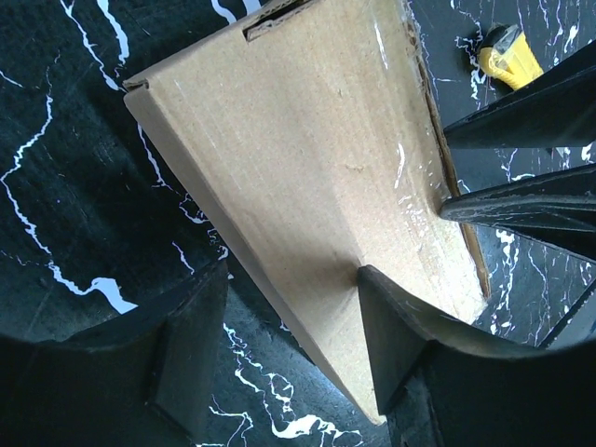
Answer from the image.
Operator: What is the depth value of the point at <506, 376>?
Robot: around 4 cm
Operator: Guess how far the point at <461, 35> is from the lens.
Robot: around 21 cm
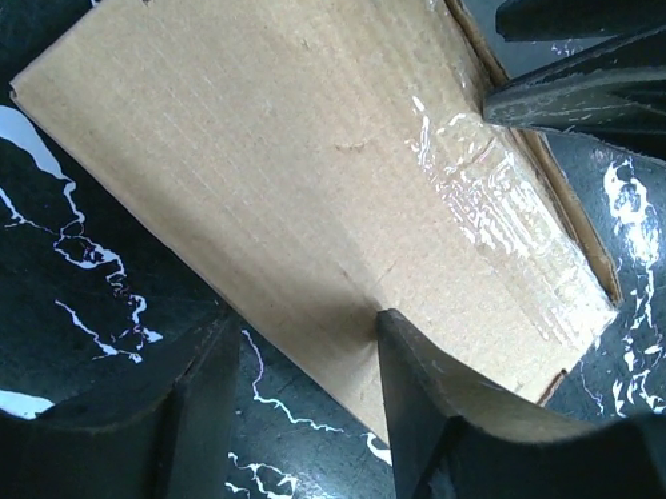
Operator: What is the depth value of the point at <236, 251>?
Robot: around 12 cm
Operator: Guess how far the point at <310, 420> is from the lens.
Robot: around 20 cm
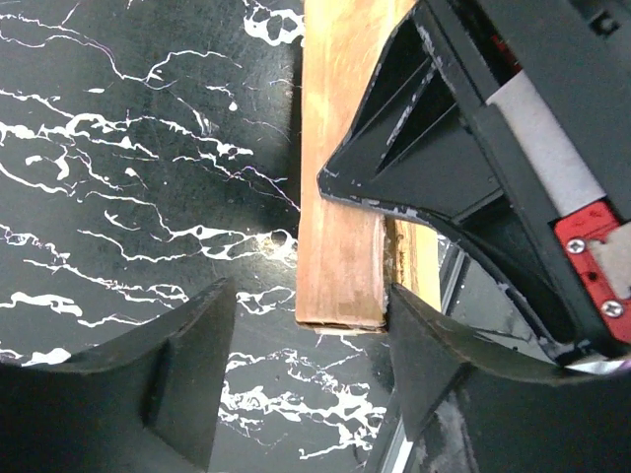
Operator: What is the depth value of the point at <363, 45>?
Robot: around 17 cm
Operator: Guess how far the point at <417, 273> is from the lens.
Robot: around 16 cm
